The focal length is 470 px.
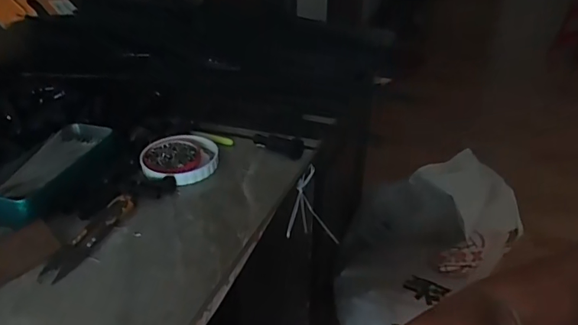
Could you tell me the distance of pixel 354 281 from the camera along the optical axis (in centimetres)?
102.3

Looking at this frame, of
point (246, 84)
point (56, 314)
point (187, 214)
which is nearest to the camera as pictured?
point (56, 314)

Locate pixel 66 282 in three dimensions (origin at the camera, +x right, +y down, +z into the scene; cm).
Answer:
(-19.2, 10.4, 40.4)

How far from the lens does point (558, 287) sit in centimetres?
29.2

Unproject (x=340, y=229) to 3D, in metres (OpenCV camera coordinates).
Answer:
(0.131, 0.170, 1.184)

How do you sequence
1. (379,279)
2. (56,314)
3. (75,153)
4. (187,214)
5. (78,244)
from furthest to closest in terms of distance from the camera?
(379,279), (75,153), (187,214), (78,244), (56,314)

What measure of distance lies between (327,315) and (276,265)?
0.701 feet

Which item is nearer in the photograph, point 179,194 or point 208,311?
point 208,311

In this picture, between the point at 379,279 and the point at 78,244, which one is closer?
the point at 78,244

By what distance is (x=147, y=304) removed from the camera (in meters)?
0.383

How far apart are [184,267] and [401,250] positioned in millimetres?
822

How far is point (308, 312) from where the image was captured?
1.086 metres

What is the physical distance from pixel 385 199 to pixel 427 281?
257 millimetres

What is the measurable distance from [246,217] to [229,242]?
0.140ft

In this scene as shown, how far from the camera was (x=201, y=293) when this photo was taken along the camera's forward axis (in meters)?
0.388

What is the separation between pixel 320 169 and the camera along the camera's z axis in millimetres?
1056

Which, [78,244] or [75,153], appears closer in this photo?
[78,244]

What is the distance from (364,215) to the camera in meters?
1.156

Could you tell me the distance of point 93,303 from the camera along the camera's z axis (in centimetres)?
38.4

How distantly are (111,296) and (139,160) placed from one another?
0.193 meters

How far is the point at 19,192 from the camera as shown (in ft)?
1.581

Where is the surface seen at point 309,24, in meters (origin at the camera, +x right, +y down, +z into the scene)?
(0.057, -0.387, 1.310)

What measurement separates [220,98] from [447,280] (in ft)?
1.814
